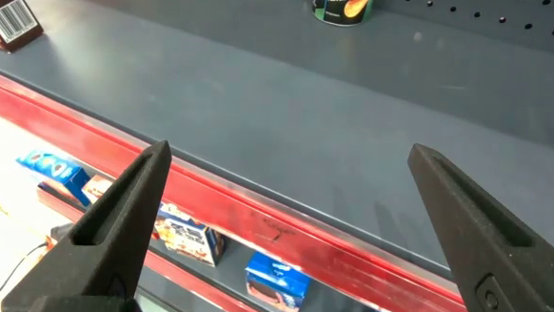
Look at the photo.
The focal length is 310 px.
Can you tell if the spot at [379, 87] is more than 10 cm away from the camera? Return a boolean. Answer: true
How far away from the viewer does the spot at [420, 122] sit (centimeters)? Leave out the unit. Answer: 27.8
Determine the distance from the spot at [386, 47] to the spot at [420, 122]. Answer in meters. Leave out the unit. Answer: 0.110
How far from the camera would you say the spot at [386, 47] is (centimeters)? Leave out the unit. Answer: 34.2
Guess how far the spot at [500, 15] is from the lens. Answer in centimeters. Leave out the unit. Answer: 36.7
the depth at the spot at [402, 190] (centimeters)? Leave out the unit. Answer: 23.8
